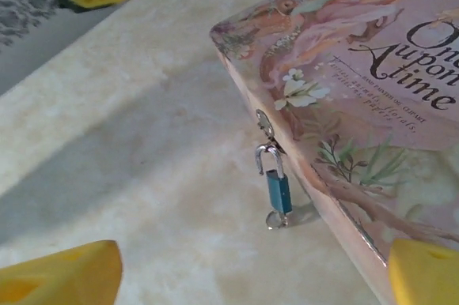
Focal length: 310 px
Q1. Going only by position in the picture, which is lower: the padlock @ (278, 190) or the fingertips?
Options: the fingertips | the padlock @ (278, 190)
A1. the fingertips

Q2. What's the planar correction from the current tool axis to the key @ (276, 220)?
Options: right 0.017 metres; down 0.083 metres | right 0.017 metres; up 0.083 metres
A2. right 0.017 metres; down 0.083 metres

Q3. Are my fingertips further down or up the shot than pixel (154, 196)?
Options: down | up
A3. down

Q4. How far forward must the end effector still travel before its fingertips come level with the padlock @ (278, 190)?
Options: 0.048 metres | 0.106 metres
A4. 0.106 metres

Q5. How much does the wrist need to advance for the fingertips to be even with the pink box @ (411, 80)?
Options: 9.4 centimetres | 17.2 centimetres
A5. 9.4 centimetres

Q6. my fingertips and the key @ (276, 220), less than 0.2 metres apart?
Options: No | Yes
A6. Yes

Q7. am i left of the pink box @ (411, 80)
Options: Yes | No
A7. Yes

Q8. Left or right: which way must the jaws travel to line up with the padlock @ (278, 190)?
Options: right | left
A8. right

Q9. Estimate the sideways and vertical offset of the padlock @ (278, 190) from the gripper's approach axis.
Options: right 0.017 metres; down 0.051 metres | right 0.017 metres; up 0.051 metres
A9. right 0.017 metres; down 0.051 metres

